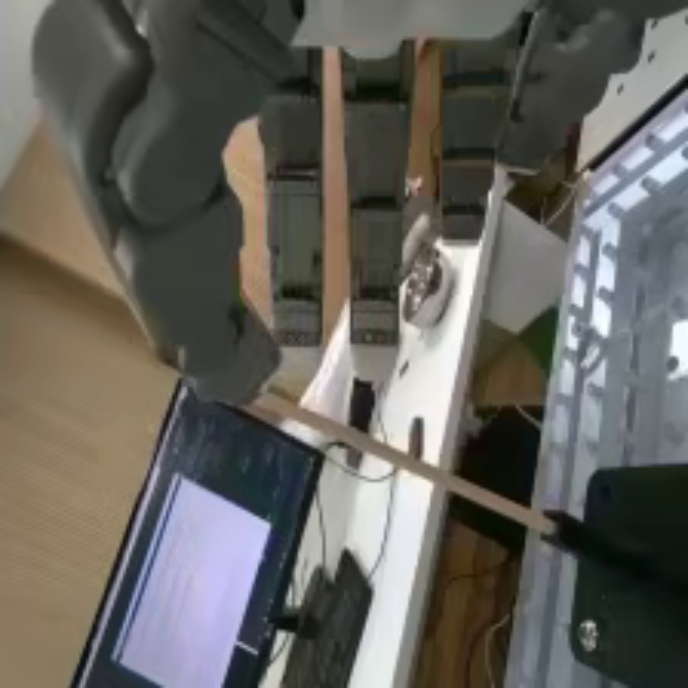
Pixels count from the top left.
Which has more distance from the camera: the monitor seen at (201, 560) or the dark block seen at (646, 615)?
Answer:
monitor
how far is the dark block seen at (646, 615) from the monitor seen at (201, 560) in real life
(Unit: m) Leave out the unit.
Answer:
0.802
How far is the shiny metal bowl seen at (428, 287) away from the black keyboard seen at (330, 631) (m)? Leave out the unit.
Answer:
0.465
Give the depth of the side desk seen at (413, 508) relative to the camera. (Unit: m) Leave out the unit.
Answer:
0.584
Estimate how far from the lens the black keyboard seen at (330, 631) is. (Unit: m) Leave out the unit.
Answer:
0.699
Seen from the camera, which is farther off, the shiny metal bowl seen at (428, 287) or point (514, 664)?
Answer:
shiny metal bowl seen at (428, 287)
